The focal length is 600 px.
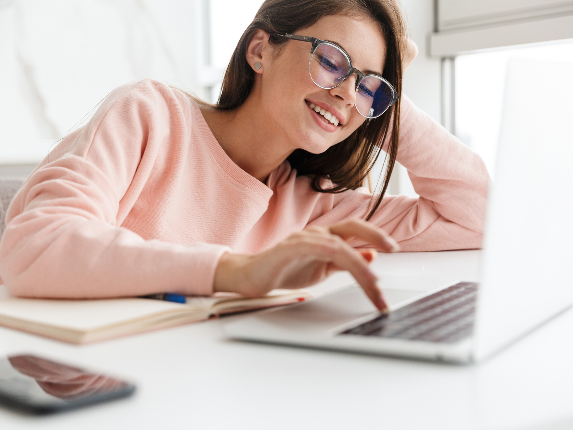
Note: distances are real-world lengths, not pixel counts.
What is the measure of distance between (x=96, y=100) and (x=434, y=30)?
1.46m

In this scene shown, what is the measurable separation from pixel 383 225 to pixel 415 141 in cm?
21

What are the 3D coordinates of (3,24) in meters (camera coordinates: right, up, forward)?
(-1.12, 0.76, 2.37)

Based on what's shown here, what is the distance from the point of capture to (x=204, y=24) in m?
3.24

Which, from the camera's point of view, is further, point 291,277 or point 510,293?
point 291,277

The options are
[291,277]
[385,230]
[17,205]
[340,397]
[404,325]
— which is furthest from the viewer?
[385,230]

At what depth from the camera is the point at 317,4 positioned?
1.16 metres

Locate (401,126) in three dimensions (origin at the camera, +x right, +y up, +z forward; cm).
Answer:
(26, 20, 137)

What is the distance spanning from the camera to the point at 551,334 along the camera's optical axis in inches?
21.7

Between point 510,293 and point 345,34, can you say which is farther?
point 345,34

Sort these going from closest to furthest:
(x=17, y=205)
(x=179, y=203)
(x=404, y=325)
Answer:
(x=404, y=325), (x=17, y=205), (x=179, y=203)

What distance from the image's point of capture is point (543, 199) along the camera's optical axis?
1.62 ft

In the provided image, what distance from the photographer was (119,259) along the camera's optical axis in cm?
66

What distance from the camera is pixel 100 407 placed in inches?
15.0

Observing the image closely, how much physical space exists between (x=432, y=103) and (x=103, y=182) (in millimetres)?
1607

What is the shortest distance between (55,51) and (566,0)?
1.94 m

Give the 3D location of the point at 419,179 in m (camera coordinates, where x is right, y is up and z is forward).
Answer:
(0.32, 0.08, 1.42)

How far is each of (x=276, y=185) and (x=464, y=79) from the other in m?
1.15

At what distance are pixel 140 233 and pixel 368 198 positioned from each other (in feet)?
1.92

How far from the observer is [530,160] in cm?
45

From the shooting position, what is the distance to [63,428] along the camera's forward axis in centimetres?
35

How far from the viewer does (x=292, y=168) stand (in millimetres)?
1441

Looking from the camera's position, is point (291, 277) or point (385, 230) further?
point (385, 230)
